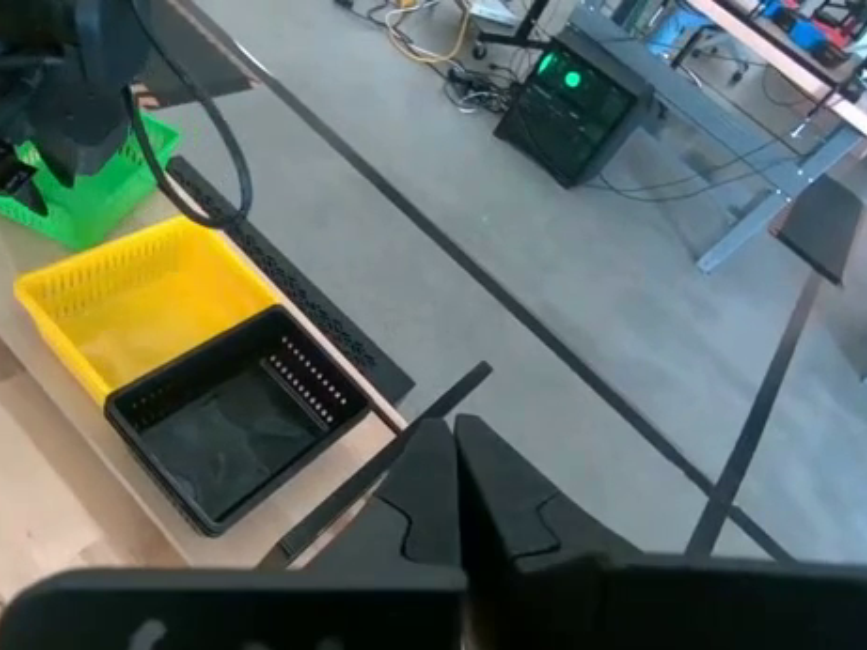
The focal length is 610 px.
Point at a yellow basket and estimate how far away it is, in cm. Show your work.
Location: (138, 299)
Edge pixels: (49, 346), (227, 244)
Size in pixels = √((227 - 49)² + (346 - 244)²) = 205 px
Actual size ≈ 15.6 cm
Depth = focal length · actual size / size in pixels = 610 · 15.6 / 205 = 46.4 cm
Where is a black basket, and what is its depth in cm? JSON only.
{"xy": [226, 421], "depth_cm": 46.7}
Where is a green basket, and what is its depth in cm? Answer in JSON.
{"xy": [93, 205], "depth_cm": 53.1}
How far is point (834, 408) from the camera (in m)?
2.51
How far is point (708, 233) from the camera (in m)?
3.04
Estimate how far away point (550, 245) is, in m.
2.44
